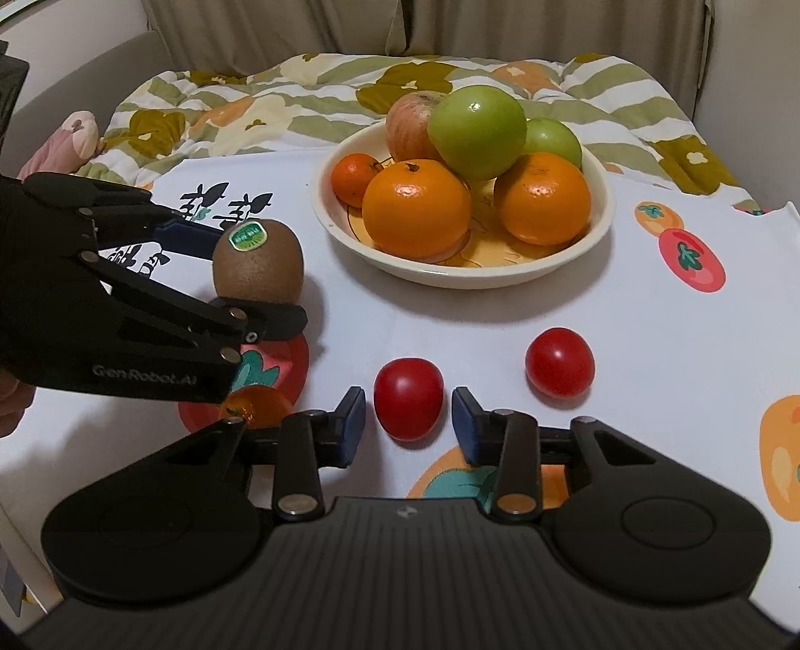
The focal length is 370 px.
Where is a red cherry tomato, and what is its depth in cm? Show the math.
Pixel: (409, 398)
Opposite edges: (409, 357), (409, 443)
Size in the image = 443 - 357 = 86 px
Physical size: about 3.7 cm
Depth = focal length * physical size / size in the image = 370 * 3.7 / 86 = 15.9 cm
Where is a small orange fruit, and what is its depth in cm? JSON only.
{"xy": [255, 405], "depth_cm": 14.4}
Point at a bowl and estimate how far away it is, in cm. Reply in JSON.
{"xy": [605, 220], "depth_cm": 18.7}
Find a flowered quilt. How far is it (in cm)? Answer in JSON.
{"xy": [300, 110], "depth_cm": 80.7}
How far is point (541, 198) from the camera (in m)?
0.19
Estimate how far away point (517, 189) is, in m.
0.19
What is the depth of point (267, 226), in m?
0.18
